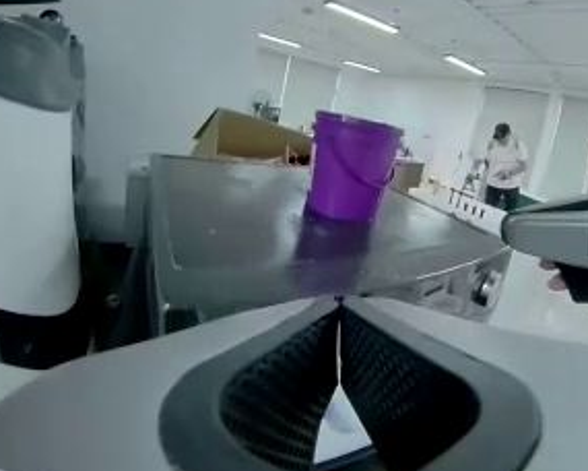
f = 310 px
### What is the depth value of the bucket seen at (349,162) (metres)? Use a full sentence.
In this image, the depth of the bucket seen at (349,162) is roughly 0.48 meters.

### In terms of distance from the camera, does pixel (512,87) exceed pixel (407,11)?
Yes.

### How much is the distance from pixel (151,23) to the bucket seen at (349,162) (metres)? Use a full sentence.
Measured in 3D, the distance from pixel (151,23) to the bucket seen at (349,162) is 1.37 meters.

### I want to know how far pixel (407,11) is from pixel (512,87). Answer in metres. Use a full sentence.
The segment joining pixel (407,11) and pixel (512,87) has a length of 3.25 meters.

### Let me check the distance from pixel (549,65) to pixel (285,329). Answer in metres. Use a full sentence.
The real-world distance between pixel (549,65) and pixel (285,329) is approximately 5.62 meters.

### Who's farther from the camera here, pixel (137,102) or pixel (151,23)? Use a full sentence.
Between pixel (137,102) and pixel (151,23), the more distant from the lens is pixel (137,102).

### Distance of pixel (137,102) relative to pixel (347,265) (metres)? Use a full sentence.
The segment joining pixel (347,265) and pixel (137,102) has a length of 1.47 meters.

